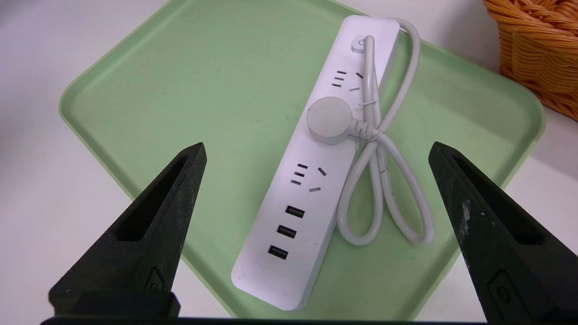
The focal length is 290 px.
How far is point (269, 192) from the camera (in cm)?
20.2
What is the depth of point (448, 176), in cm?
10.2
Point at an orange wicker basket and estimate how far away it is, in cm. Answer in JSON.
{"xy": [536, 21], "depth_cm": 15.9}
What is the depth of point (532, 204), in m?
0.202
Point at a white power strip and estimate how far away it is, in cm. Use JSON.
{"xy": [276, 269], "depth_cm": 18.1}
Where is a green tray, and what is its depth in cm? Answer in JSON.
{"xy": [205, 79], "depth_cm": 29.6}
